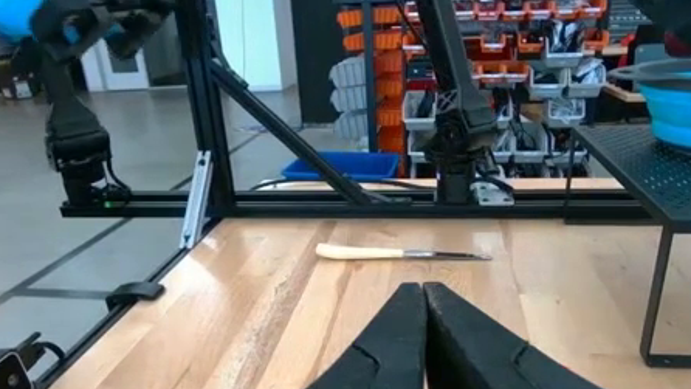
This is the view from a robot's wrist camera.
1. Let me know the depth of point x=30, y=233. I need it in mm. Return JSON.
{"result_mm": 3018}
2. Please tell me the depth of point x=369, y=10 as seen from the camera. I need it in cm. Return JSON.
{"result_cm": 256.4}
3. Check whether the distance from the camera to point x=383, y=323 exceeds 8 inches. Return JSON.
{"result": false}
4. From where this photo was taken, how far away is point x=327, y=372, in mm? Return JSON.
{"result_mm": 65}
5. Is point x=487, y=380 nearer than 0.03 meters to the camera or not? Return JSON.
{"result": false}
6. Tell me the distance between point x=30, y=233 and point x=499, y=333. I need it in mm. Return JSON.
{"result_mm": 3503}
